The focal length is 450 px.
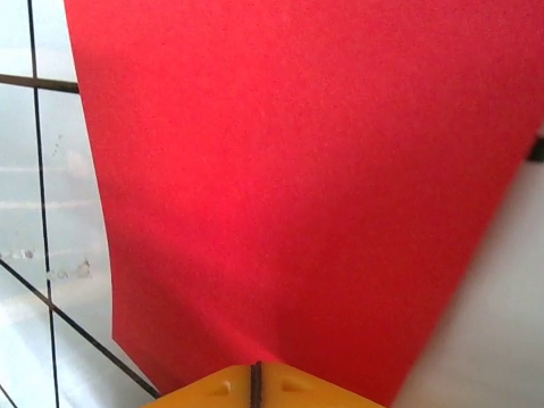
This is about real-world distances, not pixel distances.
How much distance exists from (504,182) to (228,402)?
0.182 feet

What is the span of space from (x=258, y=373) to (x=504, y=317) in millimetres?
44

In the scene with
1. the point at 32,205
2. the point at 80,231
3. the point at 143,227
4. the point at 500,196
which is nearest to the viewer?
the point at 500,196

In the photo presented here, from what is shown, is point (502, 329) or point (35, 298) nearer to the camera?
point (502, 329)

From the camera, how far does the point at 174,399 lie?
0.072 meters

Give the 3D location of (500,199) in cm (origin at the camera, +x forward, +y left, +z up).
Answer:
(7.2, -3.6, 0.1)

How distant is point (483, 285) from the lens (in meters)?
0.076

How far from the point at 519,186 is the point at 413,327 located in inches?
1.19

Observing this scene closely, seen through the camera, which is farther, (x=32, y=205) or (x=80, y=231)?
(x=32, y=205)

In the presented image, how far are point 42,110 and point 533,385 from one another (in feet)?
0.600

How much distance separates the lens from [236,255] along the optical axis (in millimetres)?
93

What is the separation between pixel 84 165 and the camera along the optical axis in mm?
161

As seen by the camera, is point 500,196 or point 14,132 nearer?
point 500,196

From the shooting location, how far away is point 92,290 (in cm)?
17.2

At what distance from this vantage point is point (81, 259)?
174mm

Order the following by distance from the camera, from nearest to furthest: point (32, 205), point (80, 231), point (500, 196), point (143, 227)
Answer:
1. point (500, 196)
2. point (143, 227)
3. point (80, 231)
4. point (32, 205)

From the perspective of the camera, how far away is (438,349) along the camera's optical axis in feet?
0.272

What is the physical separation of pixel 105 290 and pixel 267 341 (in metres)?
0.096

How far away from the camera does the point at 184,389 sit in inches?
3.00

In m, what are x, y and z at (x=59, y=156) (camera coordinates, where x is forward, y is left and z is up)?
(0.173, 0.084, 0.019)

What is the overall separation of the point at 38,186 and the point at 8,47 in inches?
2.42

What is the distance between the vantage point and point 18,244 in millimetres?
219

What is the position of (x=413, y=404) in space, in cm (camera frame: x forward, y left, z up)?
(8.8, -2.8, -3.9)
